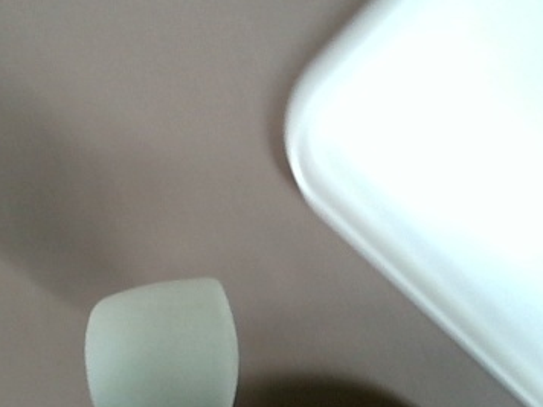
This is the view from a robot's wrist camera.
(1) From this vantage point, how far off is the bun @ (163, 357) in cm? Reply in plain English.
Solution: It's roughly 12.1 centimetres from the lens.
(2) So is the spot at (441, 70) further from the camera than 17 centimetres, would you say?
Solution: Yep.
(3) How far is the spot at (467, 395) from where the picture was taken in cm? Reply in plain English.
Solution: The camera is 27.1 centimetres from the spot at (467, 395).
(4) Give the 3D distance separating the spot at (348, 176) and the bun @ (163, 357). I need it in cm. Reply in plain English.
Solution: It comes to 12.5 centimetres.
(5) what depth is the spot at (224, 61) at
I need it in cm. Reply in plain English.
Solution: It's about 21.2 centimetres away.
(6) What depth would a depth sensor at the camera report for the spot at (464, 78) in cm? Reply in plain English.
Solution: 22.3 centimetres.
(7) In this picture, how far from the camera is the spot at (421, 272) in cm? Reply in plain English.
Solution: About 24.4 centimetres from the camera.
